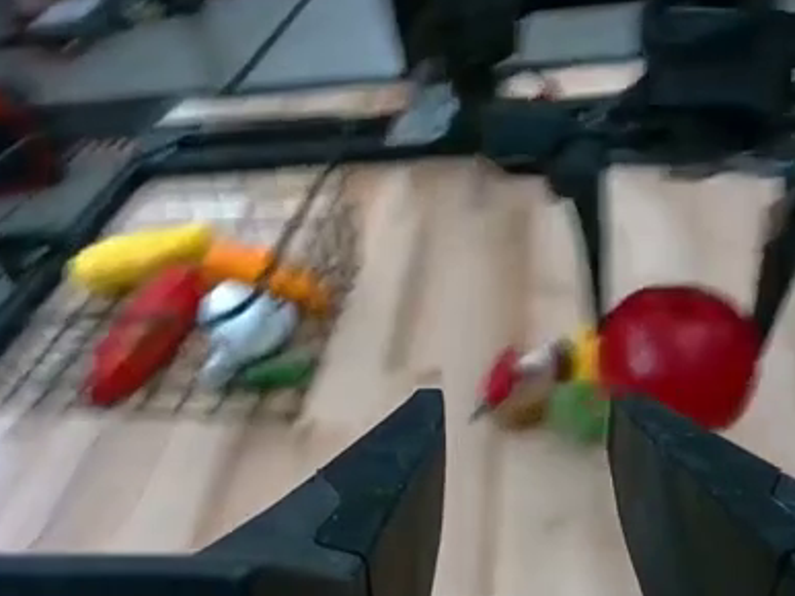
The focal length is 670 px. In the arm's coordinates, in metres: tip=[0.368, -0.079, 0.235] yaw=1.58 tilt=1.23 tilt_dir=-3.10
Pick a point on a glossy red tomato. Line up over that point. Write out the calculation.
Glossy red tomato: at (678, 342)
Spot straight below the gripper: below the image
Offset right in the image: about 0.064 m
Offset up in the image: about 0.122 m
Image right, in the arm's axes = (cos(yaw), sin(yaw)) = (cos(1.58), sin(1.58)) = (-0.009, 1.000)
Image up, in the arm's axes = (-sin(yaw), cos(yaw)) = (-1.000, -0.009)
Move = offset right * image right + offset up * image up = 0.064 * (-0.009, 1.000) + 0.122 * (-1.000, -0.009) = (-0.123, 0.063) m
Goal = tip + move = (0.368, -0.079) + (-0.123, 0.063) = (0.245, -0.016) m
Length of the move = sqrt((-0.123)^2 + 0.063^2) = 0.138 m
Lined up before moving (within 0.02 m)? 0.138 >= 0.02, so no
